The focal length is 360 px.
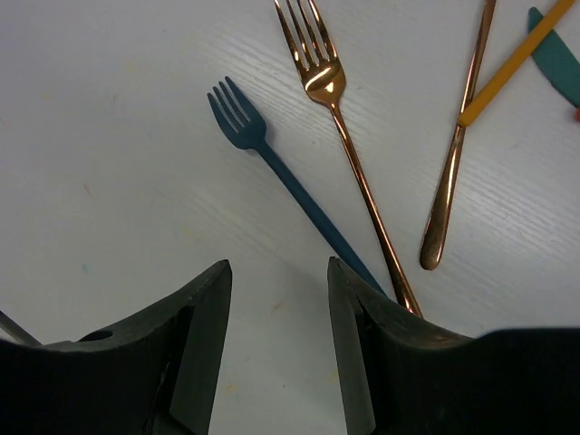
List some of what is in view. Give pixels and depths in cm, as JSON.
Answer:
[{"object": "teal-blue fork", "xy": [272, 159], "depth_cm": 20.5}, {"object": "orange stick", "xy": [518, 56], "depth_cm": 17.2}, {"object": "copper fork", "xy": [337, 122], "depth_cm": 19.8}, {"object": "copper handle", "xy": [456, 149], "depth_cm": 18.6}]

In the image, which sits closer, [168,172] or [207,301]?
[207,301]

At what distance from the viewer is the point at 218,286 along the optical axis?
0.395 feet

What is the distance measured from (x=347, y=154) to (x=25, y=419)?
0.18m

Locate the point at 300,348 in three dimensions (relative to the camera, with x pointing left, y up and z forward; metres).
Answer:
(-0.005, -0.078, 0.219)

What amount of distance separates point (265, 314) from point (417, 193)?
11.5cm

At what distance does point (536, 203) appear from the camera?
18.2 cm

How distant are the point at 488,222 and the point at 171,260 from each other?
0.19 metres

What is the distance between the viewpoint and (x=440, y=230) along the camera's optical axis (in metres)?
0.19

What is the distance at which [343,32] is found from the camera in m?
0.19

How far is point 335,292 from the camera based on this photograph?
12.8cm

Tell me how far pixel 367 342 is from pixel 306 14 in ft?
0.60

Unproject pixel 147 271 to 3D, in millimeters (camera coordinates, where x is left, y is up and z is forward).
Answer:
(95, -34, 235)

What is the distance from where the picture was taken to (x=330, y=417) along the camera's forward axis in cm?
22.0

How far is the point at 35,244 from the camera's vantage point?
251 millimetres

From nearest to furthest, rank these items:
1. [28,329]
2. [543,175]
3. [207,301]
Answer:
[207,301] < [543,175] < [28,329]

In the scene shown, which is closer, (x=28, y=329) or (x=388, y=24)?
(x=388, y=24)

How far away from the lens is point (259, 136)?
0.656 feet
